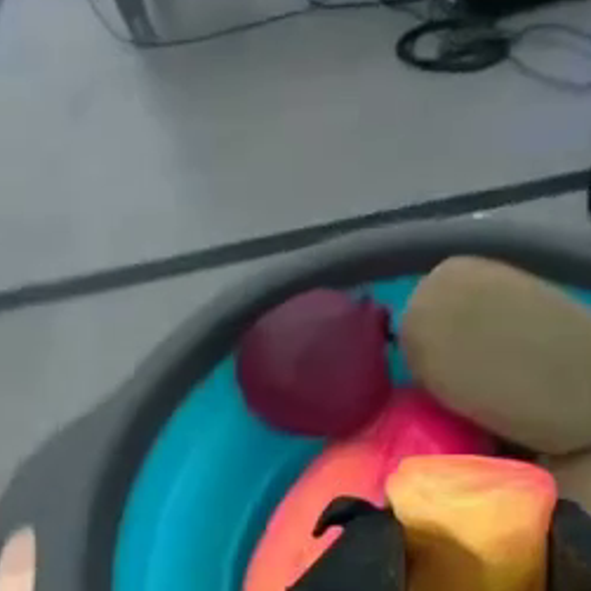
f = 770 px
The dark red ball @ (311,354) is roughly 4.6cm across.
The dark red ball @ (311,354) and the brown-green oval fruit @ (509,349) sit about 5.7cm from each other.
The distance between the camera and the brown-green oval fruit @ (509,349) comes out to 21.6cm.
